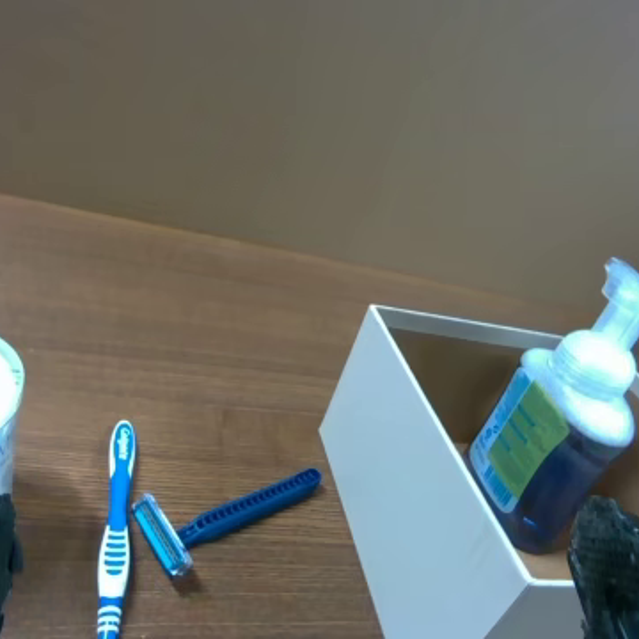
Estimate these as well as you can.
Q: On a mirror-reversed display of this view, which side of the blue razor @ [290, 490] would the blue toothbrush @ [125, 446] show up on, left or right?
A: Right.
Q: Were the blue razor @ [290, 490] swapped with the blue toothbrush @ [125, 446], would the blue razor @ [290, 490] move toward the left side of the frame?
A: Yes.
